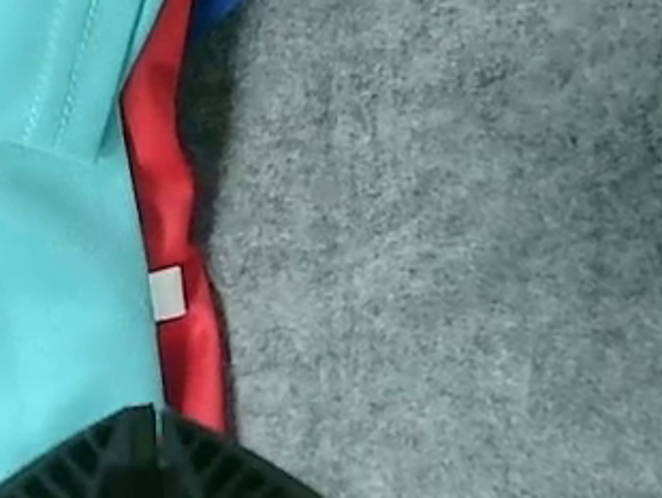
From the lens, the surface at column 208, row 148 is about 10.5 in away.
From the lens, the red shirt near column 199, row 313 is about 10.1 in away.
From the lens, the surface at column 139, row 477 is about 4.6 in away.
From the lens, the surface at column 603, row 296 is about 9.7 in away.
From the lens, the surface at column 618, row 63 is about 9.8 in away.
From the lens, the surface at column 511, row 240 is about 9.9 in away.
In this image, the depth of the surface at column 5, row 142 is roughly 8.4 in.
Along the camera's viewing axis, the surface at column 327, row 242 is 10.2 in out.
